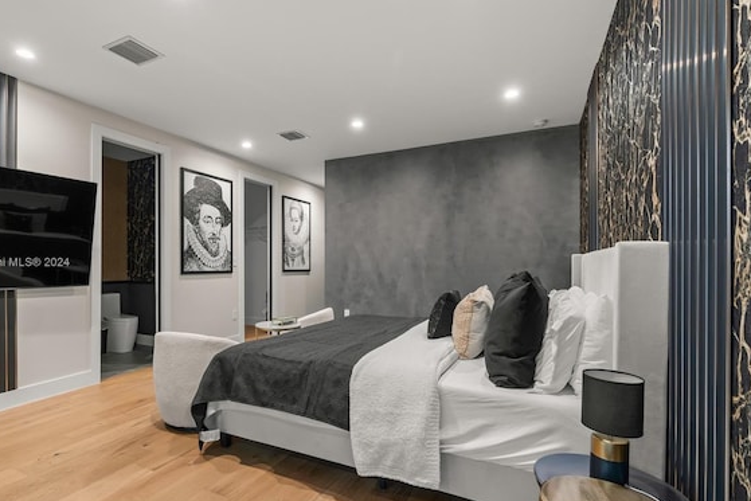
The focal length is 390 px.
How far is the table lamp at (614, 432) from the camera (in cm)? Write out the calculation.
Edge pixels: (613, 370), (611, 482)
Actual span ~ 33.1 cm
Span in the image = sqrt((613 - 611)**2 + (482 - 370)**2) = 112 px
Depth = focal length * actual span / span in the image = 390 * 33.1 / 112 = 115.3 cm
